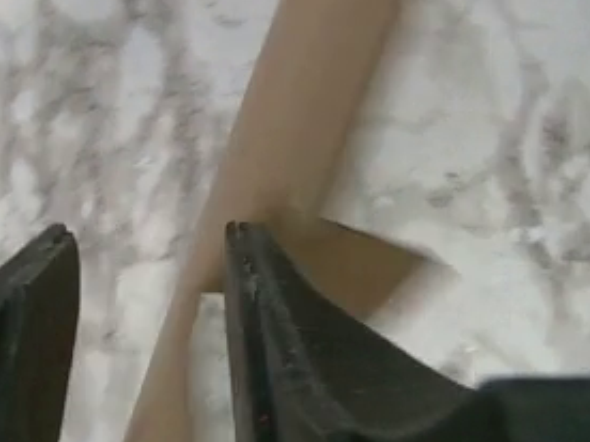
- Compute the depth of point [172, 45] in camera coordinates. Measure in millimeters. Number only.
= 453
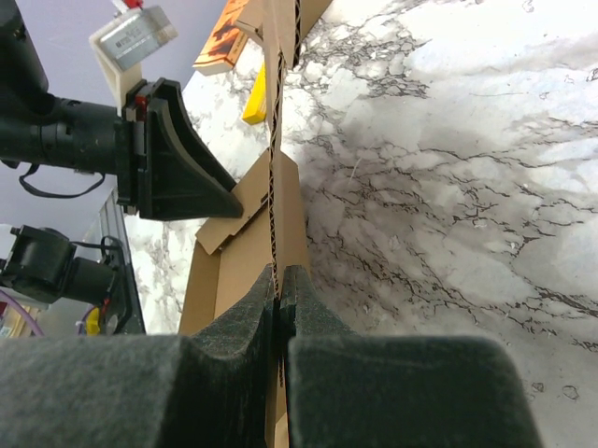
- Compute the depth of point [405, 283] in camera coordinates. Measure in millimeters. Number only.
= 231
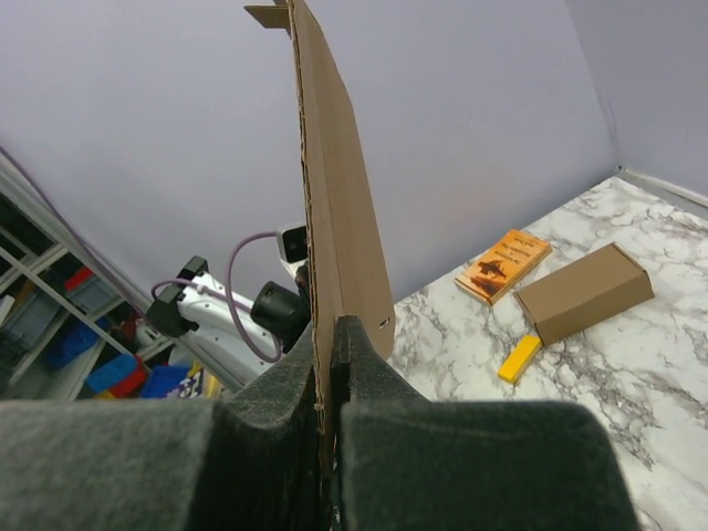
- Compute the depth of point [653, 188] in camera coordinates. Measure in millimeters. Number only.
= 841
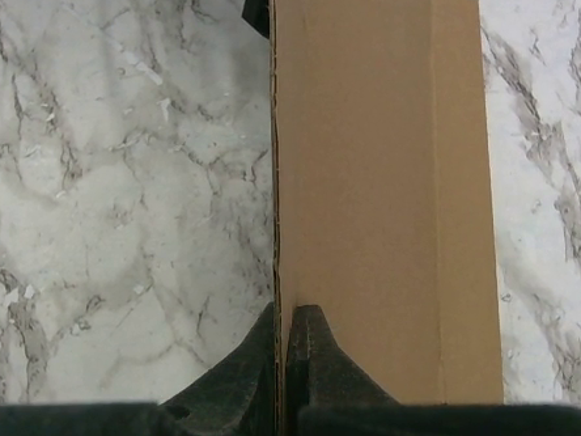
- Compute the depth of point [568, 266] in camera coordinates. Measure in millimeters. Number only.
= 391
